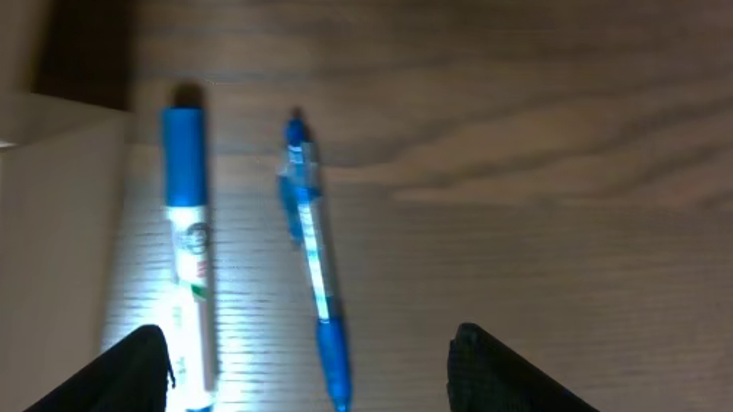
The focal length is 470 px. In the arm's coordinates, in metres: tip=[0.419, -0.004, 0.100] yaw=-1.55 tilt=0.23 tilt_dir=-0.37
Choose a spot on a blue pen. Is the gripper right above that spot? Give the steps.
Blue pen: pixel (299, 179)
Where the gripper would land: (284, 218)
Offset right in the image ≈ 0.005 m
Offset up in the image ≈ 0.017 m
Image right, in the arm's axes = (cos(yaw), sin(yaw)) = (cos(-1.55), sin(-1.55)) = (0.021, -1.000)
Image up, in the arm's axes = (-sin(yaw), cos(yaw)) = (1.000, 0.021)
Move = offset right * image right + offset up * image up = 0.005 * (0.021, -1.000) + 0.017 * (1.000, 0.021) = (0.017, -0.005) m
Goal = tip + move = (0.419, -0.004) + (0.017, -0.005) = (0.436, -0.009) m
Length of the move = sqrt(0.017^2 + (-0.005)^2) = 0.018 m
Lined up (within 0.02 m)? 0.018 < 0.02, so yes
